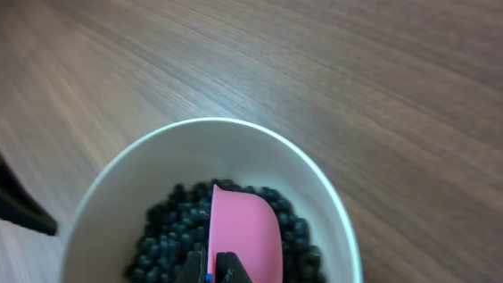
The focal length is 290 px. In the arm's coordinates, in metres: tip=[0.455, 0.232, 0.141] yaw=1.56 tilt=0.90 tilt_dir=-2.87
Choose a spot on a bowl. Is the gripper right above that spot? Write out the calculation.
Bowl: at (198, 150)
Spot straight below the gripper: (278, 280)
Error right in the picture ≈ -0.038 m
Error up in the picture ≈ 0.082 m
Picture right, in the arm's axes = (cos(yaw), sin(yaw)) = (cos(1.56), sin(1.56)) = (0.011, 1.000)
Picture up, in the arm's axes = (-sin(yaw), cos(yaw)) = (-1.000, 0.011)
Move = error right × picture right + error up × picture up = -0.038 × (0.011, 1.000) + 0.082 × (-1.000, 0.011) = (-0.082, -0.037) m
Goal = tip + move = (0.455, 0.232) + (-0.082, -0.037) = (0.373, 0.195) m
Length of the move = √((-0.082)² + (-0.037)²) = 0.090 m
Lined up (within 0.02 m)? 0.090 ≥ 0.02, so no
